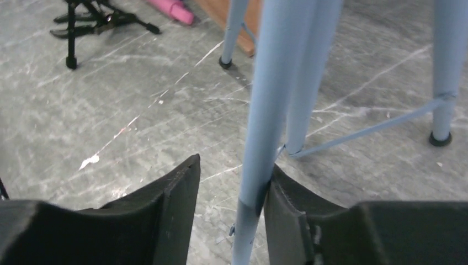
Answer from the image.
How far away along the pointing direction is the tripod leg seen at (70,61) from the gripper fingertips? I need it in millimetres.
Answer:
274
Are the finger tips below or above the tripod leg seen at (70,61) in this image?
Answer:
below
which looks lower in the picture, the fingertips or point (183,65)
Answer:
the fingertips
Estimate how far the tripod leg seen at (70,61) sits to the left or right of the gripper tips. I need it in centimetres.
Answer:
28.4 left
